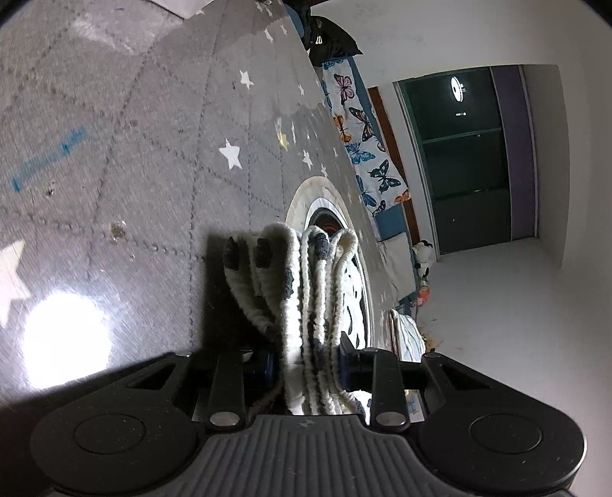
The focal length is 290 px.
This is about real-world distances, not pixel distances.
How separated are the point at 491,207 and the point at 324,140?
3.021m

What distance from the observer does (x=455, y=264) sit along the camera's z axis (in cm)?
292.0

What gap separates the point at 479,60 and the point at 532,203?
187.1 centimetres

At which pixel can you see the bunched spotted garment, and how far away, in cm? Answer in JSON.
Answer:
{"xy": [306, 291], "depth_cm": 12.4}

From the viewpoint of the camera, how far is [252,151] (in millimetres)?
217

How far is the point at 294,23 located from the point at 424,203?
7.191ft

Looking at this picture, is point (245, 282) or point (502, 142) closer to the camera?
point (245, 282)

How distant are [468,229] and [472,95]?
58.93 inches

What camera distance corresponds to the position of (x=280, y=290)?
12.7 centimetres

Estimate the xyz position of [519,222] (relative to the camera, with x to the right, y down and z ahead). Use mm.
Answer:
(2441, -523, 2636)

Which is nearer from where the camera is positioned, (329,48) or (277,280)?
(277,280)

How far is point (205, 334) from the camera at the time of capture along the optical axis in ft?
0.456

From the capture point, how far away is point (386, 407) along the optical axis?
66 mm

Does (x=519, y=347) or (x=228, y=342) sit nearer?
(x=228, y=342)

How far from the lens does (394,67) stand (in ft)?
5.222

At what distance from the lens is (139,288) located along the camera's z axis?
0.107 meters

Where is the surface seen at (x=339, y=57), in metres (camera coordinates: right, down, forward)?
(0.201, -1.359, 1.489)

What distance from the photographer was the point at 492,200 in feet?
8.546
